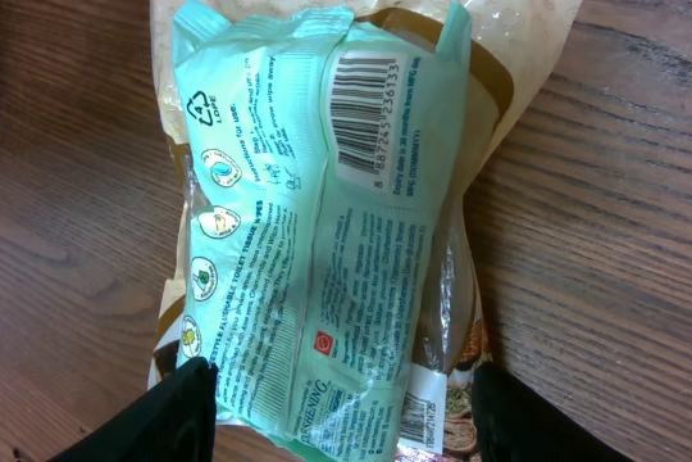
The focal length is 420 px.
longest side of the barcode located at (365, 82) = 3 cm
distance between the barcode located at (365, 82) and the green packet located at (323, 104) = 1 cm
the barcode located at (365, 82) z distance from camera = 9 cm
